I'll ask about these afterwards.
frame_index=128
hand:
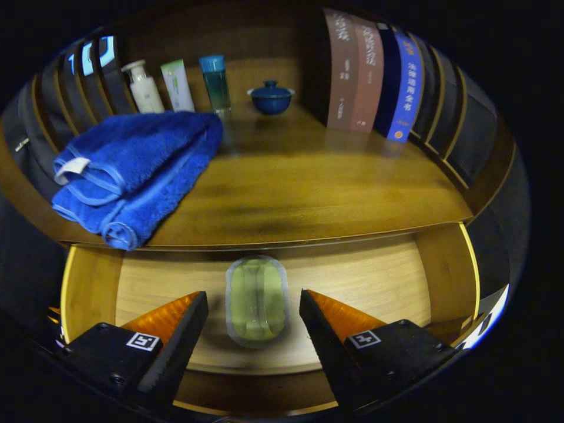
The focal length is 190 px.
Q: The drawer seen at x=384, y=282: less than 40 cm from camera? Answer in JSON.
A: {"result": true}
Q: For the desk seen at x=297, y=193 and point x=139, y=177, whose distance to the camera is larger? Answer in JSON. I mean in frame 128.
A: {"result": "desk seen at x=297, y=193"}
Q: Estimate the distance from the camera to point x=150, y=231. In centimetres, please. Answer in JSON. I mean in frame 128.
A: {"result_cm": 12.4}
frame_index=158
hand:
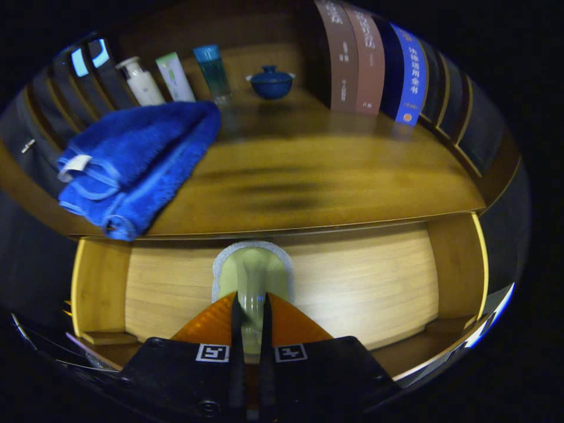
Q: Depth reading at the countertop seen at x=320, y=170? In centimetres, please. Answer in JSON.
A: {"result_cm": 16.8}
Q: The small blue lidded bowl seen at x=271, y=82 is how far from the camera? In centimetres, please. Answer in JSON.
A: {"result_cm": 21.2}
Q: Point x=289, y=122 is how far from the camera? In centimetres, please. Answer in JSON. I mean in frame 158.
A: {"result_cm": 21.7}
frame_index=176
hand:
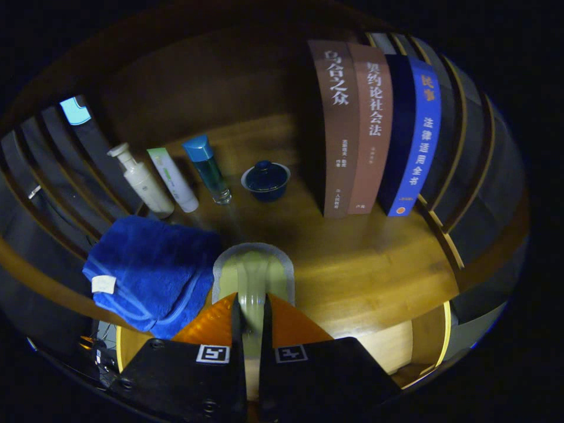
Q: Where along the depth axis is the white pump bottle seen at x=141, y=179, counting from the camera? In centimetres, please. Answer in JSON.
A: {"result_cm": 25.0}
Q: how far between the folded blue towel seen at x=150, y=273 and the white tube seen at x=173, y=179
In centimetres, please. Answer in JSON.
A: {"result_cm": 17.3}
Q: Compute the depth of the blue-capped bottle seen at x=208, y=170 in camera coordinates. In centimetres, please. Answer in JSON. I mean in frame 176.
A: {"result_cm": 26.9}
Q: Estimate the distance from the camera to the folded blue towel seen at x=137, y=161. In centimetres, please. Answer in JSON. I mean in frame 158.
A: {"result_cm": 11.7}
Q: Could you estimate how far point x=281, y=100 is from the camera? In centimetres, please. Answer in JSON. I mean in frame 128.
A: {"result_cm": 24.4}
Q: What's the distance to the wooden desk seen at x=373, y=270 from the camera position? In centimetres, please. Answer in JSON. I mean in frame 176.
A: {"result_cm": 20.8}
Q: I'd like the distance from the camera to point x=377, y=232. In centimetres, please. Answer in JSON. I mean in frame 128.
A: {"result_cm": 14.4}
